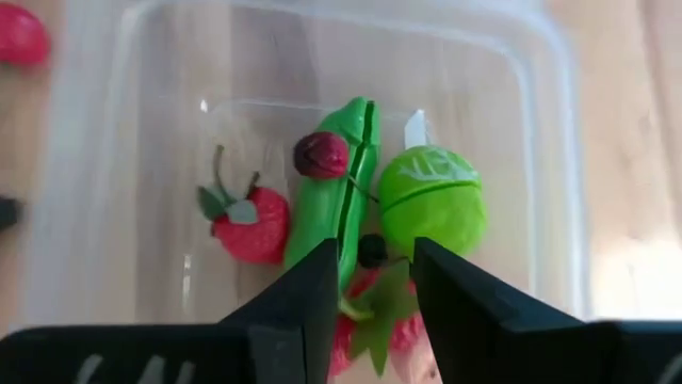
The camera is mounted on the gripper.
If a tool sits on the right side of the strawberry at pixel 249,228 in the camera's view and pushes it sideways, will the strawberry at pixel 249,228 move away from the gripper? yes
If objects were handed over in order from the top of the image to the bottom, which of the red cherry at pixel 25,38 or the strawberry at pixel 249,228 would be handed over last? the strawberry
If the strawberry at pixel 249,228 were packed so it is in the same image column as the red cherry at pixel 25,38, would that mean pushing it right? no
Which way, left or right, should the red cherry at pixel 25,38 be pushed, as seen from the camera, to bring it to the middle of the picture? right
